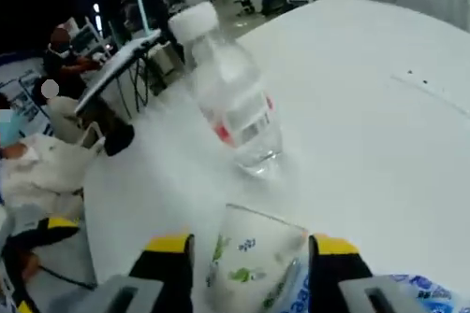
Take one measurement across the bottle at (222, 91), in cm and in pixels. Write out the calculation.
Real size ≈ 5.3 cm
Endpoints: (197, 103), (261, 73)
Size in pixels = √((261 − 197)² + (103 − 73)²) = 71 px
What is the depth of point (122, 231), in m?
0.235
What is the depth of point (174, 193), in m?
0.246
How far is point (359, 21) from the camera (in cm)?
40.4
